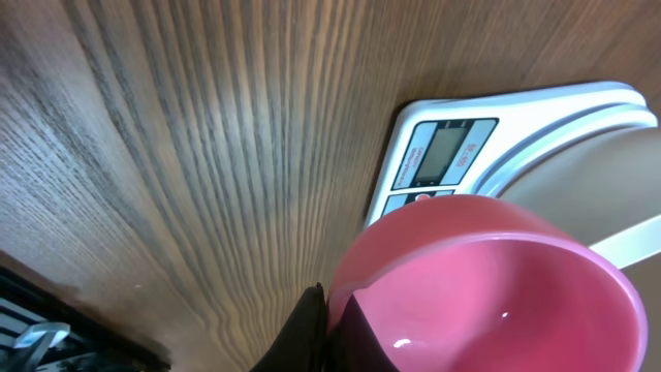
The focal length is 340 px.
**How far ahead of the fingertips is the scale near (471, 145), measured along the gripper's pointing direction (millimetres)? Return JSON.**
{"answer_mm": 138}

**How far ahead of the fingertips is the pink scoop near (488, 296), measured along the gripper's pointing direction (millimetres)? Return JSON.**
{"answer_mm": 11}

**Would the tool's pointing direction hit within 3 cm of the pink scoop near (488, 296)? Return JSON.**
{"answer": false}

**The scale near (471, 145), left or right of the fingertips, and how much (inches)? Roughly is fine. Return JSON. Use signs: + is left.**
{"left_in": -4}

